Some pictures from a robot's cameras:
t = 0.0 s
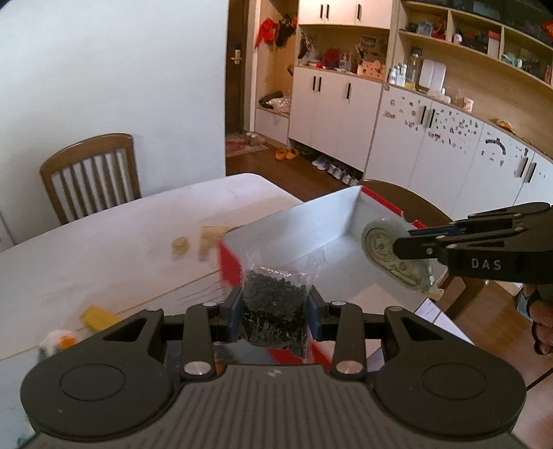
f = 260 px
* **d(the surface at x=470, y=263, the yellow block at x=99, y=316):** 39.9 cm.
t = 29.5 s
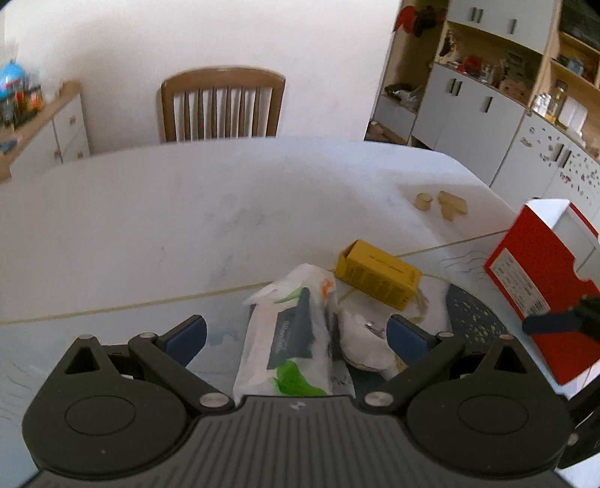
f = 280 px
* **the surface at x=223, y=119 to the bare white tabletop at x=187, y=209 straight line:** 84.2 cm.
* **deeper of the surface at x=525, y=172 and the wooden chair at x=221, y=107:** The surface at x=525, y=172.
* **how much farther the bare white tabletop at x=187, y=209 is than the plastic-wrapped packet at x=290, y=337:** 14.3 cm.
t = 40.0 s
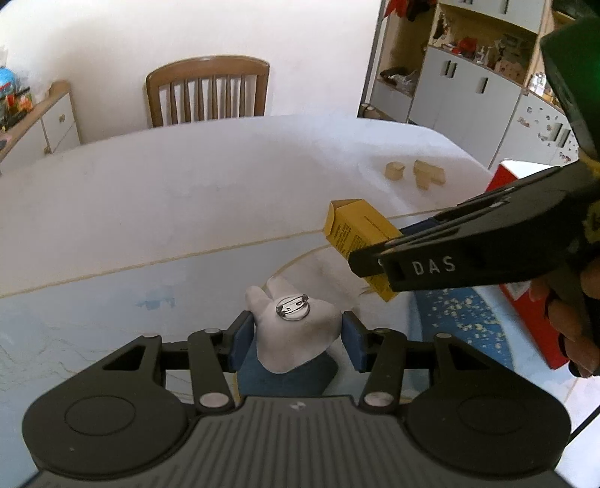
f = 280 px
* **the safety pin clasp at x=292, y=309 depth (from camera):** 14.1 cm.
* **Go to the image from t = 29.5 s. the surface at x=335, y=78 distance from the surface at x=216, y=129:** 56.5 cm.
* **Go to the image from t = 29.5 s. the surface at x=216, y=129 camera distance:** 99.0 cm.
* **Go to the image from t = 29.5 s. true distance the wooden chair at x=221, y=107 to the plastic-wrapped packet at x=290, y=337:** 104.0 cm.
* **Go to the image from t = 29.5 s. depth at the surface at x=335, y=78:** 106.0 cm.
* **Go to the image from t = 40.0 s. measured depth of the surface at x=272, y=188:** 32.0 cm.
